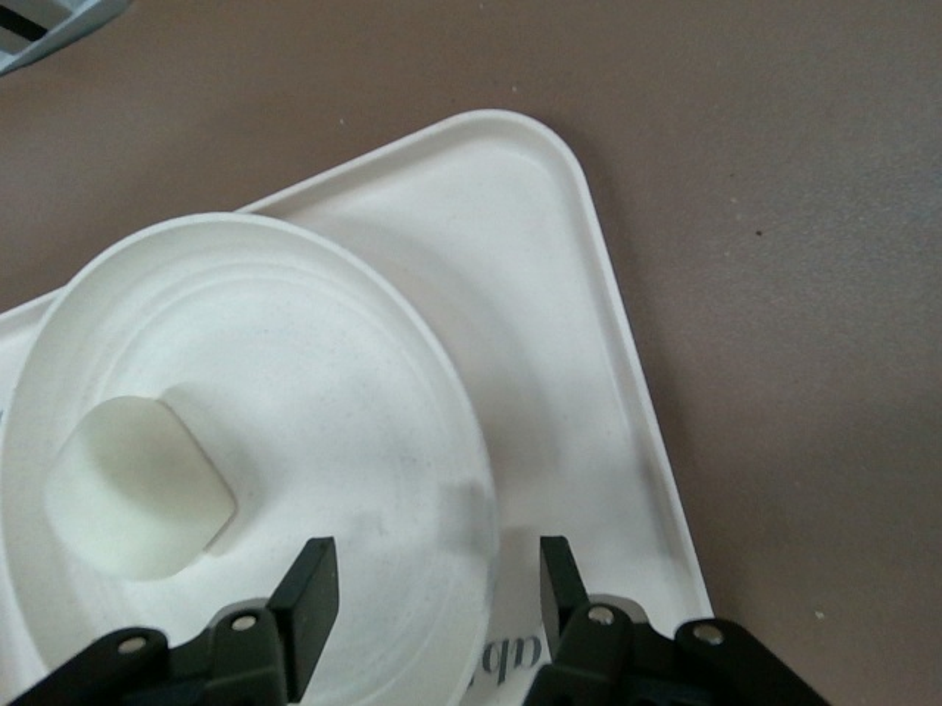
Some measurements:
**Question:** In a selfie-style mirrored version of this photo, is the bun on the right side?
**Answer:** Yes

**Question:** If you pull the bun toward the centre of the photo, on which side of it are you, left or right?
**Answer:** Right

